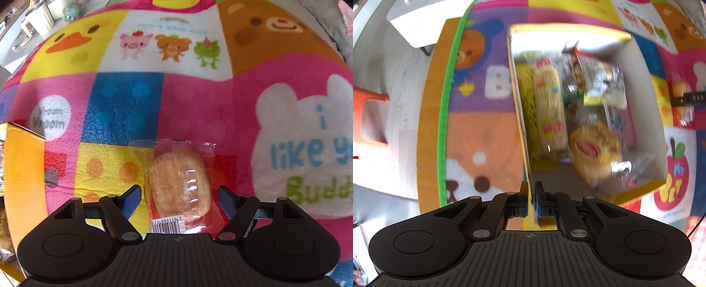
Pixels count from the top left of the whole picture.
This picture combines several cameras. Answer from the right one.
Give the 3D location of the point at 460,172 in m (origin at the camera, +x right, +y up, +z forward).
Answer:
(-0.090, -0.035, 0.200)

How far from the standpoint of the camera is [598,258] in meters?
0.042

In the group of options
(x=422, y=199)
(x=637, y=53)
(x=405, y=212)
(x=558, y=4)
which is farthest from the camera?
(x=405, y=212)

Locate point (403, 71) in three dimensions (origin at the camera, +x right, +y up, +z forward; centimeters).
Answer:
(-74.1, 43.3, 68.9)

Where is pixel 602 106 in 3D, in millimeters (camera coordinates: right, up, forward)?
(89, 48, 189)

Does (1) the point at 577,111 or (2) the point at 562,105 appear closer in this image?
(2) the point at 562,105

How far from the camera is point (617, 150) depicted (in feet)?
0.481

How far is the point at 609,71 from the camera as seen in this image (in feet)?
0.560

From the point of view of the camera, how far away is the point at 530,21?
0.695 ft

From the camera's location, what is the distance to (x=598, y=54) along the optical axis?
0.190 metres

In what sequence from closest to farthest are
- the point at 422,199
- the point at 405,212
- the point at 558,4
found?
the point at 422,199
the point at 558,4
the point at 405,212

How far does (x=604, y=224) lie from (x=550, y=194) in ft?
0.162

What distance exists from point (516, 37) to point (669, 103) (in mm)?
304

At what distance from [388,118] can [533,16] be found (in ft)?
3.017

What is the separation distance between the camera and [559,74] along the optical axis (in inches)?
6.79

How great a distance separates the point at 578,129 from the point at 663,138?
0.341 ft

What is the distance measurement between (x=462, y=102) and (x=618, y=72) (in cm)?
20.9

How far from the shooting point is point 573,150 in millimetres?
160

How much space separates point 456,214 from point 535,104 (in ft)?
0.428

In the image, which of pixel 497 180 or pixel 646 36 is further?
pixel 646 36

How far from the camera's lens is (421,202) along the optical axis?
0.195 meters

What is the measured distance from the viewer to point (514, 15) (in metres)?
0.211

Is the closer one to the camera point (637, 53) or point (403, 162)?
point (637, 53)
